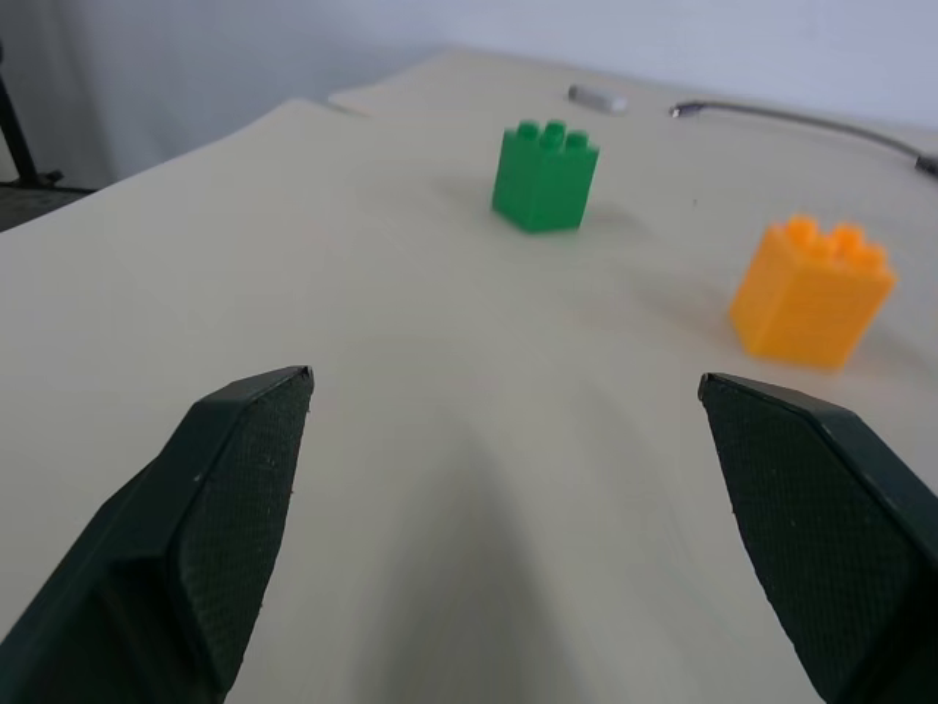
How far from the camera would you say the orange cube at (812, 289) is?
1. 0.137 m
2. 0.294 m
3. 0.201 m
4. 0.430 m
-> 3
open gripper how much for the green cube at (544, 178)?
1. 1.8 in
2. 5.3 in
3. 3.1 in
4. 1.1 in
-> 1
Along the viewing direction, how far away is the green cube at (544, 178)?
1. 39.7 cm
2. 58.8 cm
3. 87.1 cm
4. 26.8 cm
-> 4
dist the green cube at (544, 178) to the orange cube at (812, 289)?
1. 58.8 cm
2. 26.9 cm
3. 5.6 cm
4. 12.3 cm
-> 4
